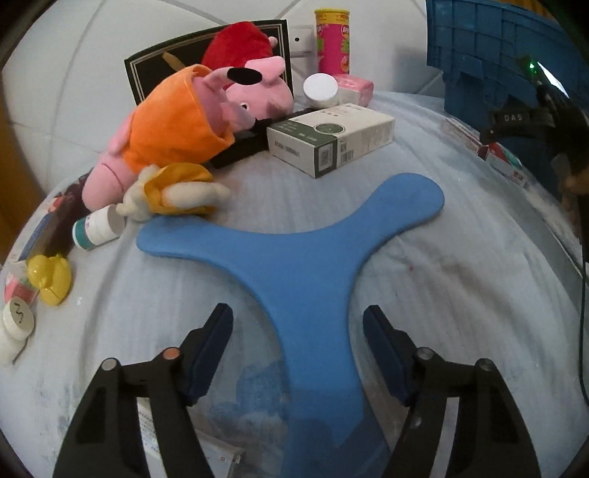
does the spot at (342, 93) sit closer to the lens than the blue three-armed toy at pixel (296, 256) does nope
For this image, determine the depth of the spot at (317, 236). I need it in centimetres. Close to 15.2 centimetres.
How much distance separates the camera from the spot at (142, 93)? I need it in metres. Around 0.256 metres.
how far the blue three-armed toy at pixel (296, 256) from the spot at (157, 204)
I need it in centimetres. Best guess: 10.4 centimetres.
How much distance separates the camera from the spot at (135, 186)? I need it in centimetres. That's 15.4 centimetres.
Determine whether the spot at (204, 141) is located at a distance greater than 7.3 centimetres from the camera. yep
